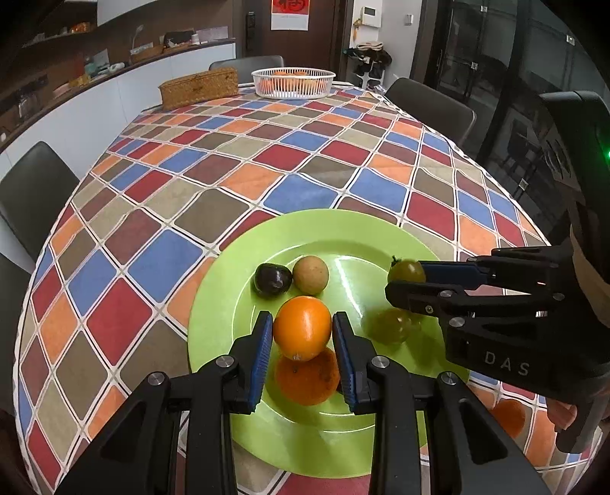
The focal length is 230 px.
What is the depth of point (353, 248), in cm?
20.9
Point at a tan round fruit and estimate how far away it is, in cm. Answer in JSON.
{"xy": [311, 274], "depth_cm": 17.2}
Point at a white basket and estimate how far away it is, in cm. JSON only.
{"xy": [292, 82], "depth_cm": 53.6}
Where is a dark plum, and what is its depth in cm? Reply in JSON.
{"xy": [273, 281], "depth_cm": 16.8}
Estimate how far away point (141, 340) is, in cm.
15.4
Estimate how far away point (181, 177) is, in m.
0.292
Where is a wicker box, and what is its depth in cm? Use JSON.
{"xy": [198, 88], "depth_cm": 53.1}
